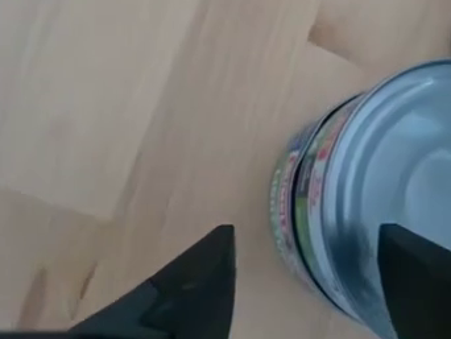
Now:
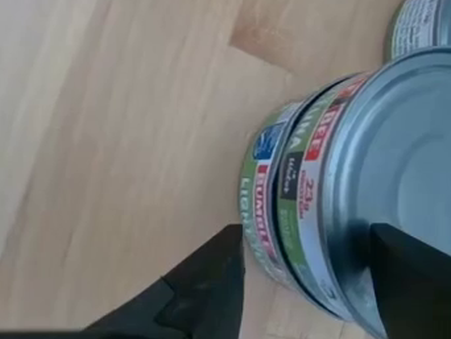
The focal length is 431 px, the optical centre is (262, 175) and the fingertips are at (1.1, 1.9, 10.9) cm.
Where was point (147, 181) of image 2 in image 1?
[231, 160]
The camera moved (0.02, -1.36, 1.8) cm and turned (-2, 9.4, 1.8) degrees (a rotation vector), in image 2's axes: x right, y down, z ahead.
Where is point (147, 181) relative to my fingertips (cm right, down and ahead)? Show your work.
Same point in image 1: (231, 160)
Lens distortion: small
With the camera's turn undone = (231, 160) rotated by (2, -9.4, -1.8) degrees = (158, 146)
Disparity in y = 146 - 181 = -35 px
Pixels from centre = 146 - 175 = -29 px
Depth = (focal length * move down - pixels from centre * move ahead) / disparity = (431 * (-1.36) - (-29) * 1.8) / (-35) = (-586.16 - (-52.2)) / (-35) = -533.96 / (-35) = 15.3 cm
Right of the camera = (x - centre x) * depth / focal length = (147 - 262) * 15.3 / 431 = -4.1 cm
Down from the camera = (y - centre y) * depth / focal length = (181 - 175) * 15.3 / 431 = 0.2 cm
Offset = (right, down, depth) - fingertips = (-4.1, 0.2, 15.3) - (1.1, 1.9, 10.9) = (-5.2, -1.7, 4.4) cm
Would the fingertips close on that exact spot? no
